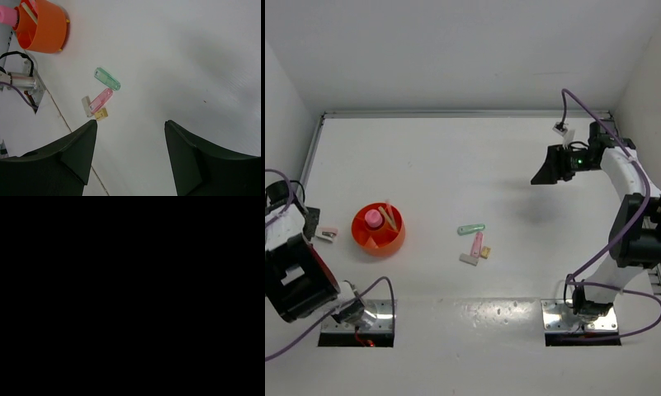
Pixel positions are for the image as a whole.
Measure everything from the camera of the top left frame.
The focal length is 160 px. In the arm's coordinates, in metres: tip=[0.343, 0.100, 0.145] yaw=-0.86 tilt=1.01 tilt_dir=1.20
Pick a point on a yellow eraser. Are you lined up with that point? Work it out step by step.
Yellow eraser: pixel (101, 113)
Going straight down, the gripper lands at: (186, 111)
Error right in the picture ≈ -0.202 m
Error up in the picture ≈ -0.012 m
Picture right, in the arm's axes = (cos(yaw), sin(yaw)) = (cos(-0.86), sin(-0.86)) = (0.652, -0.758)
Picture up, in the arm's axes = (-sin(yaw), cos(yaw)) = (0.758, 0.652)
Move = error right · picture right + error up · picture up = -0.202 · (0.652, -0.758) + (-0.012) · (0.758, 0.652) = (-0.141, 0.145) m
Target = tip + move = (0.343, 0.100) + (-0.141, 0.145) = (0.202, 0.245) m
Distance to move = √((-0.141)² + 0.145²) = 0.202 m
Lined up (within 0.02 m)? 0.202 ≥ 0.02, so no
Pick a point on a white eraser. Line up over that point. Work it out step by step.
White eraser: pixel (86, 106)
Going straight down, the gripper lands at: (186, 111)
Error right in the picture ≈ -0.260 m
Error up in the picture ≈ 0.003 m
Picture right, in the arm's axes = (cos(yaw), sin(yaw)) = (cos(-0.86), sin(-0.86)) = (0.652, -0.758)
Picture up, in the arm's axes = (-sin(yaw), cos(yaw)) = (0.758, 0.652)
Move = error right · picture right + error up · picture up = -0.260 · (0.652, -0.758) + 0.003 · (0.758, 0.652) = (-0.167, 0.199) m
Target = tip + move = (0.343, 0.100) + (-0.167, 0.199) = (0.176, 0.299) m
Distance to move = √((-0.167)² + 0.199²) = 0.260 m
Lined up to begin with (within 0.02 m)? 0.260 ≥ 0.02, so no
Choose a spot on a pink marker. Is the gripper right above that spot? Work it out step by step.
Pink marker: pixel (101, 101)
Going straight down, the gripper lands at: (186, 111)
Error right in the picture ≈ -0.203 m
Error up in the picture ≈ 0.017 m
Picture right, in the arm's axes = (cos(yaw), sin(yaw)) = (cos(-0.86), sin(-0.86)) = (0.652, -0.758)
Picture up, in the arm's axes = (-sin(yaw), cos(yaw)) = (0.758, 0.652)
Move = error right · picture right + error up · picture up = -0.203 · (0.652, -0.758) + 0.017 · (0.758, 0.652) = (-0.119, 0.165) m
Target = tip + move = (0.343, 0.100) + (-0.119, 0.165) = (0.224, 0.265) m
Distance to move = √((-0.119)² + 0.165²) = 0.203 m
Lined up (within 0.02 m)? 0.203 ≥ 0.02, so no
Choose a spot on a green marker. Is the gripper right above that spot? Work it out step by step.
Green marker: pixel (108, 78)
Going straight down, the gripper lands at: (186, 111)
Error right in the picture ≈ -0.177 m
Error up in the picture ≈ 0.068 m
Picture right, in the arm's axes = (cos(yaw), sin(yaw)) = (cos(-0.86), sin(-0.86)) = (0.652, -0.758)
Picture up, in the arm's axes = (-sin(yaw), cos(yaw)) = (0.758, 0.652)
Move = error right · picture right + error up · picture up = -0.177 · (0.652, -0.758) + 0.068 · (0.758, 0.652) = (-0.064, 0.179) m
Target = tip + move = (0.343, 0.100) + (-0.064, 0.179) = (0.279, 0.279) m
Distance to move = √((-0.064)² + 0.179²) = 0.190 m
Lined up (within 0.02 m)? 0.190 ≥ 0.02, so no
